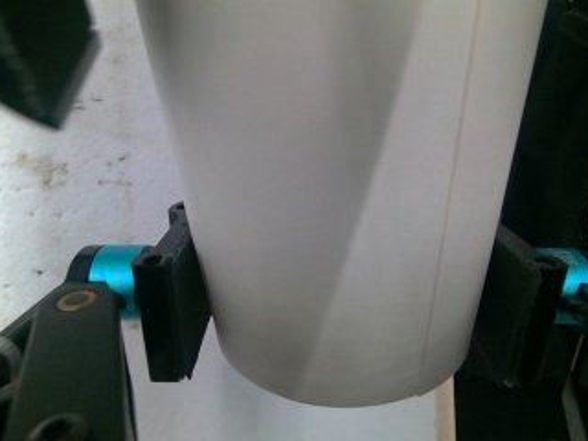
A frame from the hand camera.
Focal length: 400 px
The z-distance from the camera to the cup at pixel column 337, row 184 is 2 inches.
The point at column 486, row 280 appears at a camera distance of 3 inches.
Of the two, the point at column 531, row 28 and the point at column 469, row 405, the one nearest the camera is the point at column 531, row 28.
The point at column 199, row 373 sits 7 inches from the camera.
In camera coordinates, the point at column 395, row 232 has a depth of 2 inches.
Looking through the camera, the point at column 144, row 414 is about 7 inches away.
